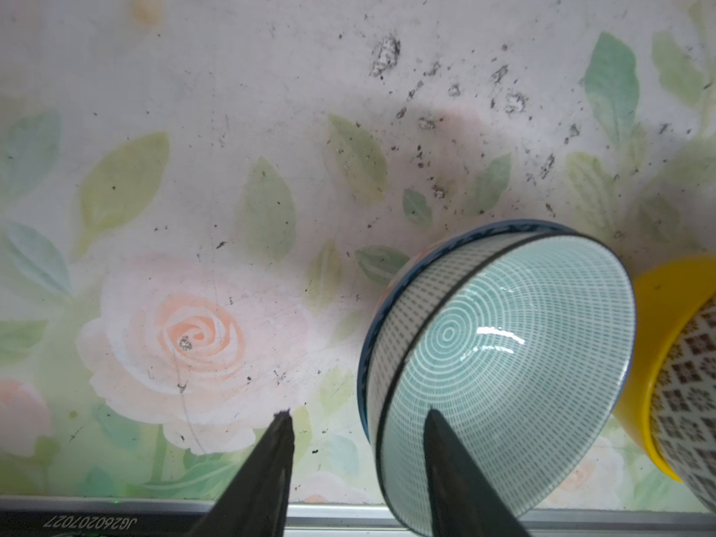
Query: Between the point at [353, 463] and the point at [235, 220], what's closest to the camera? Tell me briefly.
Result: The point at [235, 220] is closer.
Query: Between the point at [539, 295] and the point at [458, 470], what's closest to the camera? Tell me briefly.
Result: The point at [458, 470] is closer.
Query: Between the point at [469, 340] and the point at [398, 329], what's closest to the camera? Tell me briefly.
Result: The point at [398, 329] is closer.
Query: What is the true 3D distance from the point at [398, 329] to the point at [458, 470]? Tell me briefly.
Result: Around 1.4 inches.
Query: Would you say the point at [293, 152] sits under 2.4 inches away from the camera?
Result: No
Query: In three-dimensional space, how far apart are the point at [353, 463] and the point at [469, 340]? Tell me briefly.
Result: It's about 4.2 inches.
